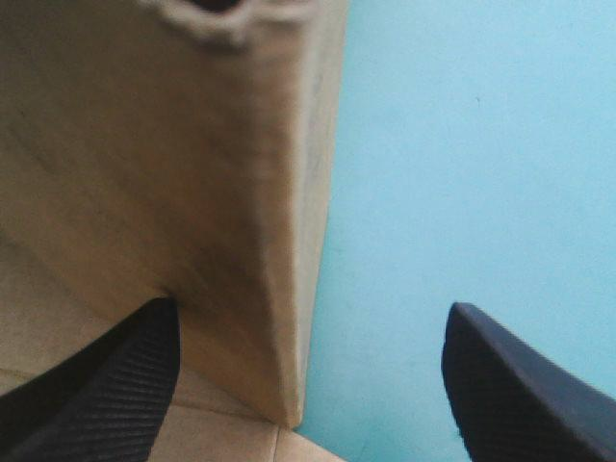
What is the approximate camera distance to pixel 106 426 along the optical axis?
8.2 cm

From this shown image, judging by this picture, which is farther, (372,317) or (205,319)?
(372,317)

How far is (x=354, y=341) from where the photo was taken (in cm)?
20.9

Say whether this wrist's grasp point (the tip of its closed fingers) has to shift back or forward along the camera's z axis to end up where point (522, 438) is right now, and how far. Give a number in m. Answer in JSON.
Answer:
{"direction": "back", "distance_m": 0.039}

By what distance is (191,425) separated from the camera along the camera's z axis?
196mm

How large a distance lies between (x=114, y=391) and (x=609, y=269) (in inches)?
8.71

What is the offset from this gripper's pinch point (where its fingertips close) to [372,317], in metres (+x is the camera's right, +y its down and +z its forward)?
(0.028, 0.017, 0.092)

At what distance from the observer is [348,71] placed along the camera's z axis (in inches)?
10.92

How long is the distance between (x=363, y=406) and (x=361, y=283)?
53mm

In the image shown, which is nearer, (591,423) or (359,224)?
(591,423)

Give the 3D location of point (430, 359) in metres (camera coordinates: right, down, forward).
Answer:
(0.053, 0.065, 0.205)

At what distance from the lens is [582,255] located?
22.5cm

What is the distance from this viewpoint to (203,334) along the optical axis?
0.140m

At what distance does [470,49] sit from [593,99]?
73 millimetres

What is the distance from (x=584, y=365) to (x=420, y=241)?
8.5 centimetres

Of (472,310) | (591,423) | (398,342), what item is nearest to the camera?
(591,423)

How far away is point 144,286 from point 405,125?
0.574 ft

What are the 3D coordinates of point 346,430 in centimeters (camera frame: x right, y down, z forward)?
(1.6, 9.0, 19.4)

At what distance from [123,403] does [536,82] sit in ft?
0.879

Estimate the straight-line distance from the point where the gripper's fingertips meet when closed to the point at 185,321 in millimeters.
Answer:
41

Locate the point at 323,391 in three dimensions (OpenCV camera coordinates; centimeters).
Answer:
(0.7, 7.7, 20.1)

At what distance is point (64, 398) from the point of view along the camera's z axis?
2.95 inches

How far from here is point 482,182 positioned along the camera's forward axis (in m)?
0.243

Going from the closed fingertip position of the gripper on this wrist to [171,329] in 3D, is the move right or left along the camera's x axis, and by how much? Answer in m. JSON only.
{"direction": "left", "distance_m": 0.034}

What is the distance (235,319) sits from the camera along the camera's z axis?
11.3 cm

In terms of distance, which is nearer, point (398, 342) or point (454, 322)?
point (454, 322)

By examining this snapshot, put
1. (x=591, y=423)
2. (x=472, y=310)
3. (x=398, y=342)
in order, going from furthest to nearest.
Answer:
(x=398, y=342)
(x=472, y=310)
(x=591, y=423)
